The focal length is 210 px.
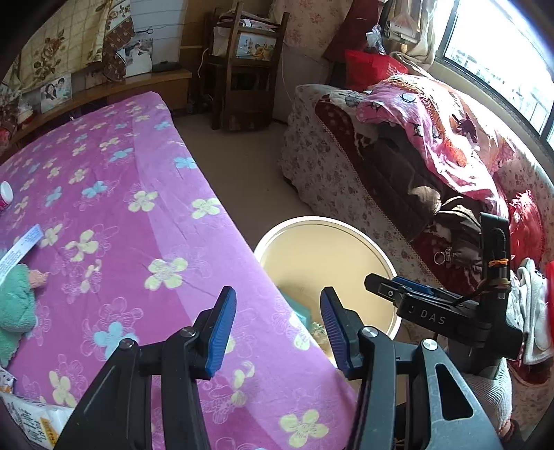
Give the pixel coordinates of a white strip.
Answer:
[21,248]

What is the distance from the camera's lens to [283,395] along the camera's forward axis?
0.13 m

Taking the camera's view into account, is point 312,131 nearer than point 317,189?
Yes

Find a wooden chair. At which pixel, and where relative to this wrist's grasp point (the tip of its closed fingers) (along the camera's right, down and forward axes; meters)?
(246,80), offset (-0.207, -1.122, 1.030)

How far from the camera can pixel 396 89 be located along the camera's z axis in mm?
437

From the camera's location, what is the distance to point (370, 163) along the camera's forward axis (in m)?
0.52

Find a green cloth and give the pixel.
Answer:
(14,308)

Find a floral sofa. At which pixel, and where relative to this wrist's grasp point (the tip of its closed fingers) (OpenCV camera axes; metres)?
(346,173), offset (0.228, -0.243, 0.513)

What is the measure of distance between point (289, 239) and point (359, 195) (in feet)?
1.21

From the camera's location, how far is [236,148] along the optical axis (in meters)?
1.14

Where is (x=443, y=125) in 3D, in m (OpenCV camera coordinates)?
(0.504, -0.342, 0.426)

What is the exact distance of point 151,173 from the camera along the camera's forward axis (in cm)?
25.0

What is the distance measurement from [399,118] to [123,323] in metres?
0.64

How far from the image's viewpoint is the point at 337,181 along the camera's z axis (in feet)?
2.30

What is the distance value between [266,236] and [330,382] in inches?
9.16

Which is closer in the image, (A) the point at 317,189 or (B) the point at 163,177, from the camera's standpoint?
(B) the point at 163,177

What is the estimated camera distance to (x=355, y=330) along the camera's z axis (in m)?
0.08

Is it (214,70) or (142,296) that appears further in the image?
(214,70)

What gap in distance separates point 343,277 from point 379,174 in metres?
0.29

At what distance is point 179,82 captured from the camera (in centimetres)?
95.1

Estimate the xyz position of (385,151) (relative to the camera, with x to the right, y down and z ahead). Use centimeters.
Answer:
(28.5, -22.6, 47.4)
